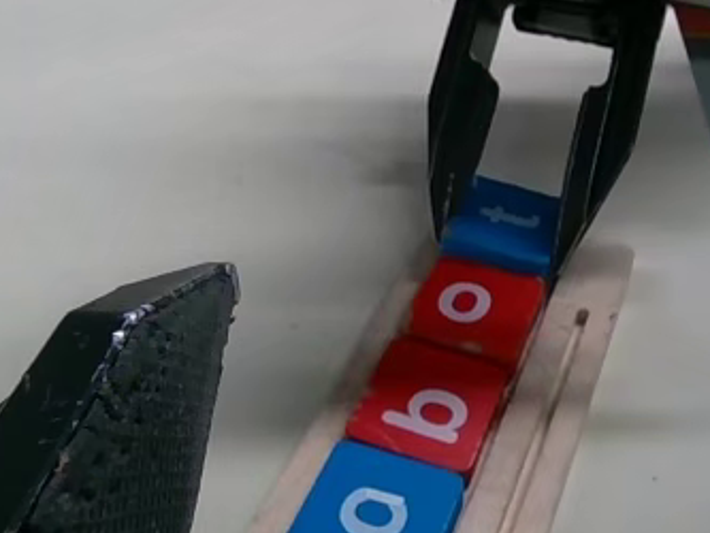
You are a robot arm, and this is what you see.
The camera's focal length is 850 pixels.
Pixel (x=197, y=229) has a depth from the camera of 26.8 centimeters.
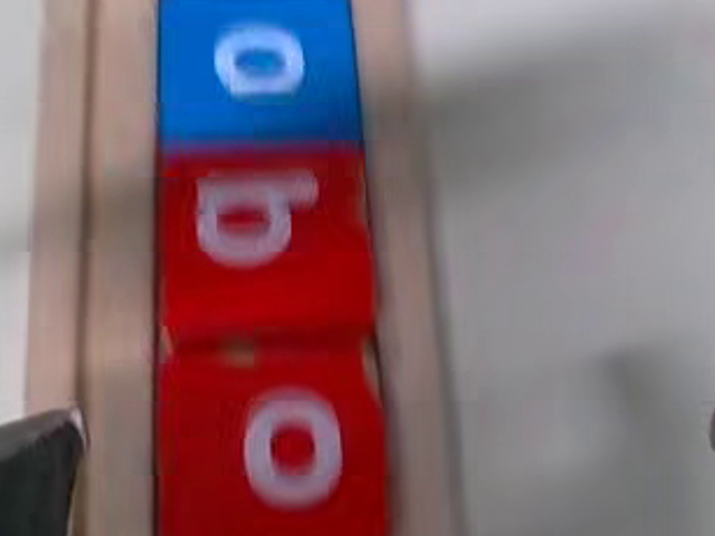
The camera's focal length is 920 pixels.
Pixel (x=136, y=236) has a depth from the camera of 13.7 centimeters.
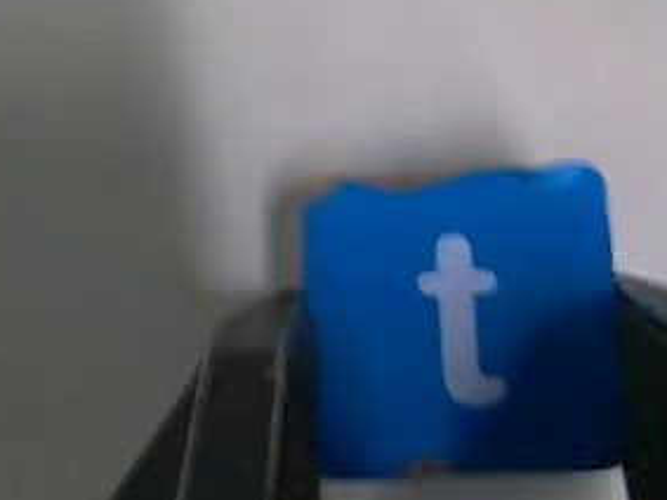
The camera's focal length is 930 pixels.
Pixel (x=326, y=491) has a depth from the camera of 10.3 centimeters.
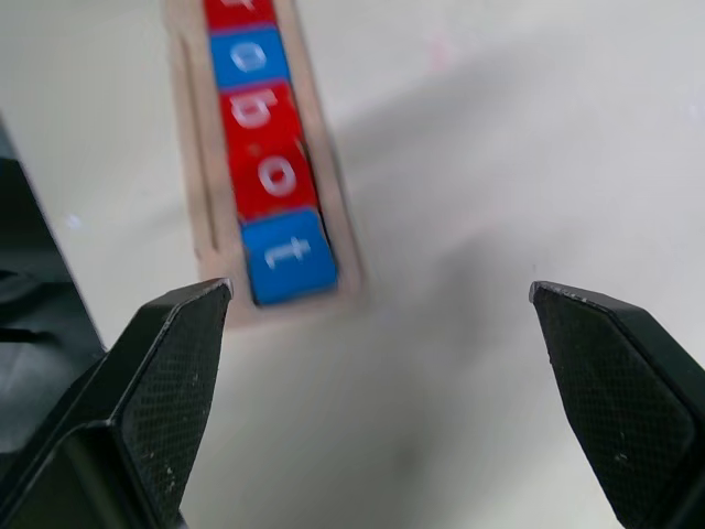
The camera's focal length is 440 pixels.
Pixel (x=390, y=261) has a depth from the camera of 17.3 centimeters.
